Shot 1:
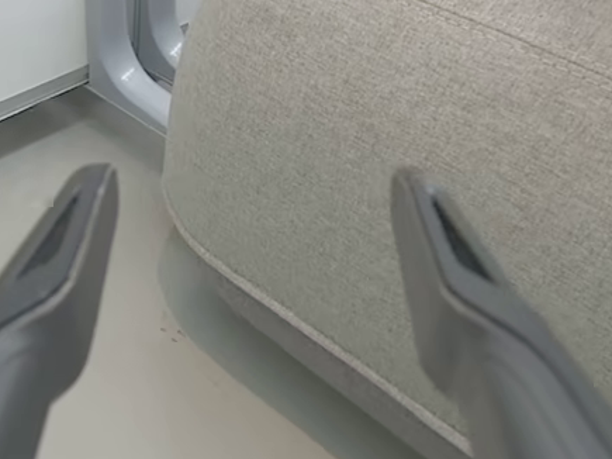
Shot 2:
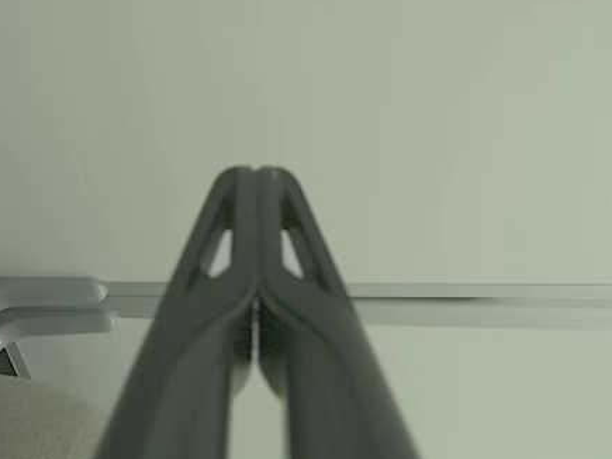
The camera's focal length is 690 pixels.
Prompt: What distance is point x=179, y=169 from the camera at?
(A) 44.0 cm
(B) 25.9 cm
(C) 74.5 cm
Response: (C) 74.5 cm

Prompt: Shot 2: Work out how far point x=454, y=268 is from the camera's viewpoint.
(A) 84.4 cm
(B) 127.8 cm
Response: (A) 84.4 cm

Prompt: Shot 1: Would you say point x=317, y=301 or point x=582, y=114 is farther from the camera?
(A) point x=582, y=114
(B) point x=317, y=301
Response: (B) point x=317, y=301

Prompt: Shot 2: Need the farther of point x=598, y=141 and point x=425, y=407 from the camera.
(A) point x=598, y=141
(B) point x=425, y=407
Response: (B) point x=425, y=407

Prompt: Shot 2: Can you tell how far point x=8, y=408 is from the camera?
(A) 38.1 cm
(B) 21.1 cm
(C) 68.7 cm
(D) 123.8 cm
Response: (C) 68.7 cm

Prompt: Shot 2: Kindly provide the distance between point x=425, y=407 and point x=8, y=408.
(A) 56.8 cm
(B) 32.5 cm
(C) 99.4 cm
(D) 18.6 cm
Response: (A) 56.8 cm

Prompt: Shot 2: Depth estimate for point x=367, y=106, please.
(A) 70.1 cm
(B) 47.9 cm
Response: (A) 70.1 cm

